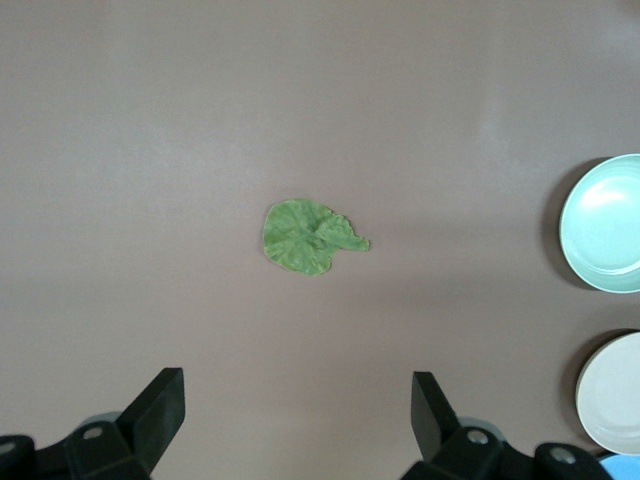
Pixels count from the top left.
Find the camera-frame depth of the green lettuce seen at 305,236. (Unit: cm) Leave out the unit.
55

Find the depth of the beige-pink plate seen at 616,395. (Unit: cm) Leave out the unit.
59

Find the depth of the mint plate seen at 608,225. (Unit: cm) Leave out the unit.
56

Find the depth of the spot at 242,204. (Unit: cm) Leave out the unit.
55

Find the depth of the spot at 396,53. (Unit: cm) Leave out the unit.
53

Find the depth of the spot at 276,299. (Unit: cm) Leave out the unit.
57

